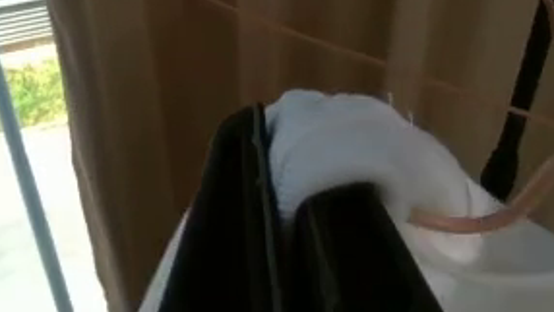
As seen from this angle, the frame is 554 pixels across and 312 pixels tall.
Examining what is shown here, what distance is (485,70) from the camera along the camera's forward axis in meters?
0.649

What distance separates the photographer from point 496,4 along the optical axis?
24.04 inches

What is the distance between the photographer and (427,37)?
61.2cm

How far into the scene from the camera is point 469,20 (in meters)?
0.613

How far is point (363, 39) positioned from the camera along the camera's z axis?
0.593 m
